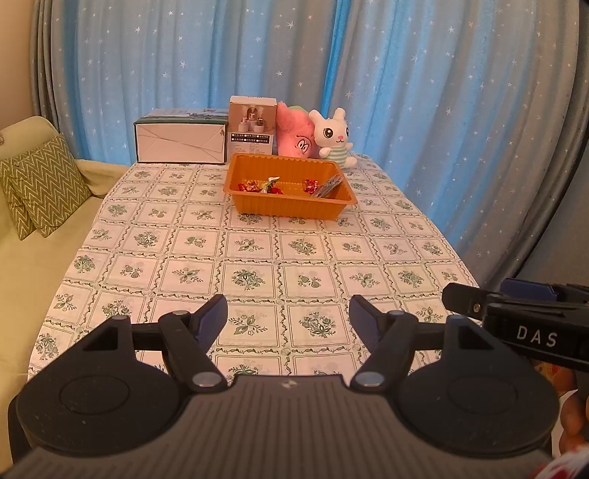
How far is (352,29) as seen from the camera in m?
0.729

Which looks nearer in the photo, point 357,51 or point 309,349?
point 309,349

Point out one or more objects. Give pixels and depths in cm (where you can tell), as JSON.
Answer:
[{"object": "tabletop", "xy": [258, 257], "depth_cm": 49.9}, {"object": "sofa", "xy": [38, 272]}]

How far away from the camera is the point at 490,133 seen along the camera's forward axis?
914mm

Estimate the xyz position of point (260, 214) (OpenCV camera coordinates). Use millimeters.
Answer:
(-73, -54, 593)

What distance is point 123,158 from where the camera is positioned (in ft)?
3.864

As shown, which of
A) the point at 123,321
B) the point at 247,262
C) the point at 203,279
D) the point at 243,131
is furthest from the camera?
the point at 243,131

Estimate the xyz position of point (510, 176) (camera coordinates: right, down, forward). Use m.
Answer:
(1.005, -0.280, 0.976)

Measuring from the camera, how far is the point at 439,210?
1167 millimetres

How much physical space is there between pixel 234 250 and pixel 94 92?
122.6 cm

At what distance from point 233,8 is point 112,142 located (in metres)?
0.866

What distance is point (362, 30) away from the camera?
724 millimetres

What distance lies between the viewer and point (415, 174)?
1093 millimetres

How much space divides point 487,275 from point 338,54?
1305 millimetres

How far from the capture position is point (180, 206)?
0.585 meters

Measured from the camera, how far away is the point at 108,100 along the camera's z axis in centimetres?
99.4

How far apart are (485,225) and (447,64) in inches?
30.97

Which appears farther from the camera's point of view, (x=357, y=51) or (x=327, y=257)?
(x=357, y=51)
